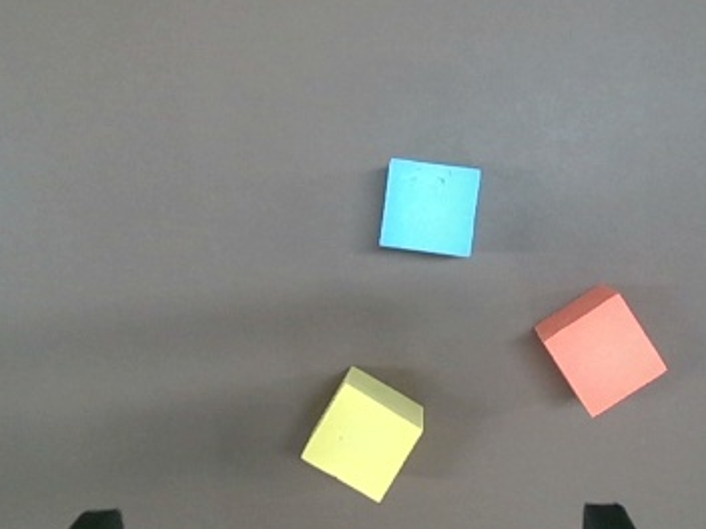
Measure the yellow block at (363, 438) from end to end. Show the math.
Real size ~ 7.2 cm
Edges: (339, 480), (393, 389)
Apparent size = sqrt((393 - 339)**2 + (480 - 389)**2) = 106 px
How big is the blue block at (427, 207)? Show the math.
Real size ~ 5.8 cm
Edges: (386, 202), (474, 213)
Apparent size = sqrt((474 - 386)**2 + (213 - 202)**2) = 89 px
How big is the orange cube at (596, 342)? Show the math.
Real size ~ 7.1 cm
Edges: (572, 303), (629, 393)
Apparent size = sqrt((629 - 572)**2 + (393 - 303)**2) = 107 px
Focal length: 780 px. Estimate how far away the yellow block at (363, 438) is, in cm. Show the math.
Depth = focal length * real size / apparent size = 780 * 7.2 / 106 = 53.0 cm
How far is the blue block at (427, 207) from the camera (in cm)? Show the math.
Depth = focal length * real size / apparent size = 780 * 5.8 / 89 = 50.8 cm
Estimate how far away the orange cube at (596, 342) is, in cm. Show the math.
Depth = focal length * real size / apparent size = 780 * 7.1 / 107 = 51.8 cm
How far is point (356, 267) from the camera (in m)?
0.576
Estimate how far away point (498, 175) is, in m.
0.572
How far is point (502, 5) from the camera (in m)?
0.566
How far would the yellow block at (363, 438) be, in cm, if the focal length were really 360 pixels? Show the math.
Depth = focal length * real size / apparent size = 360 * 7.2 / 106 = 24.5 cm
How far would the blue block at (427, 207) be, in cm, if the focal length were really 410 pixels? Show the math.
Depth = focal length * real size / apparent size = 410 * 5.8 / 89 = 26.7 cm
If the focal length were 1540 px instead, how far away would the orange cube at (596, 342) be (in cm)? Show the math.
Depth = focal length * real size / apparent size = 1540 * 7.1 / 107 = 102.2 cm
